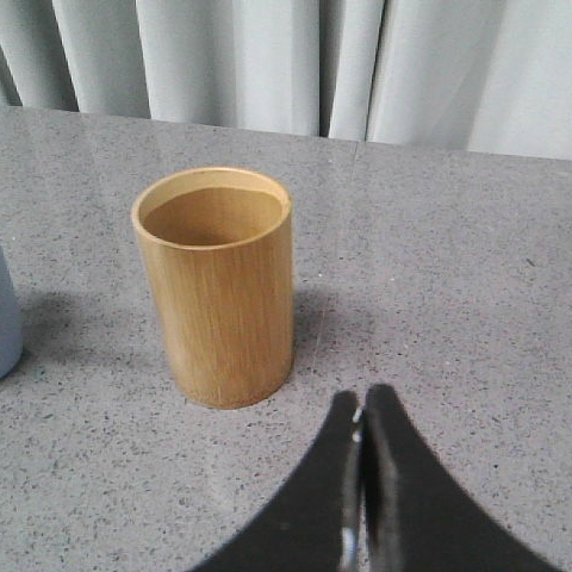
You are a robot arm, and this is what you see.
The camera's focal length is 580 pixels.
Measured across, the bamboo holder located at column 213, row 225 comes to 0.07 metres.
